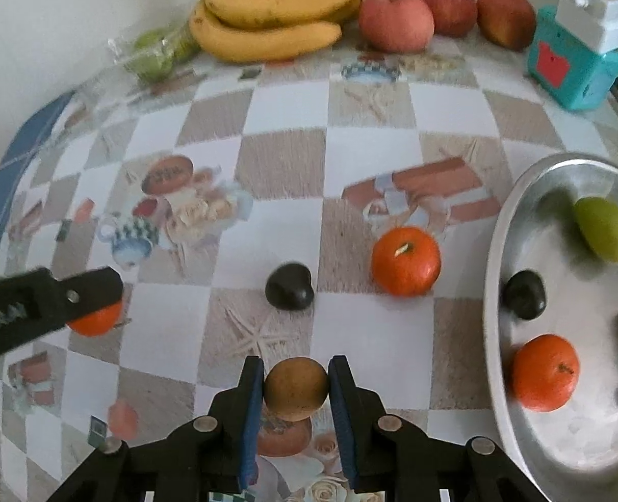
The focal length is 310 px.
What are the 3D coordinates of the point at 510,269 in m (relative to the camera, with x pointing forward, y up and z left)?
(0.147, -0.007, -0.112)

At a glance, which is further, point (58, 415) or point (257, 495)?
point (58, 415)

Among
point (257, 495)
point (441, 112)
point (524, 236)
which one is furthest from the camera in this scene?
point (441, 112)

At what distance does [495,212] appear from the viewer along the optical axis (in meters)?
0.173

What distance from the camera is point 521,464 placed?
89 mm

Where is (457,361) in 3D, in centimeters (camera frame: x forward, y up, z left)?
(14.5, -5.6, -8.0)

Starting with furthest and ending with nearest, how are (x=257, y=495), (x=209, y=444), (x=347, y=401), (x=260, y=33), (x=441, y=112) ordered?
(x=260, y=33) → (x=441, y=112) → (x=257, y=495) → (x=347, y=401) → (x=209, y=444)

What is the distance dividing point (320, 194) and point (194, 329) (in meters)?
0.116

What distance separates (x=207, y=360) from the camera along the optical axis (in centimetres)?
16.9

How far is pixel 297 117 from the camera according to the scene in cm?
22.8

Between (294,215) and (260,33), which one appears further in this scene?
(260,33)

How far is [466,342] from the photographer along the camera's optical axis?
5.82 inches

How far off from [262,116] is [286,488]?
0.259 metres

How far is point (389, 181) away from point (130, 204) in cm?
20.5

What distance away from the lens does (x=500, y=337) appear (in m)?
0.125

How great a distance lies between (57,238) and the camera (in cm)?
24.2

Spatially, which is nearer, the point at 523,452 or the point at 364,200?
the point at 523,452

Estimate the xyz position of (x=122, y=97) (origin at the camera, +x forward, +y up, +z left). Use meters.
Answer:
(0.322, 0.210, 0.238)

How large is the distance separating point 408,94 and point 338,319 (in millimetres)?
187

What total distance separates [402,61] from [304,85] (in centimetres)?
9.5

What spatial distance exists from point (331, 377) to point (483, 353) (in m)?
0.093

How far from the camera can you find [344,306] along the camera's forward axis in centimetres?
16.8

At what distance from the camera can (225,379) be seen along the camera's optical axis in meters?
0.162
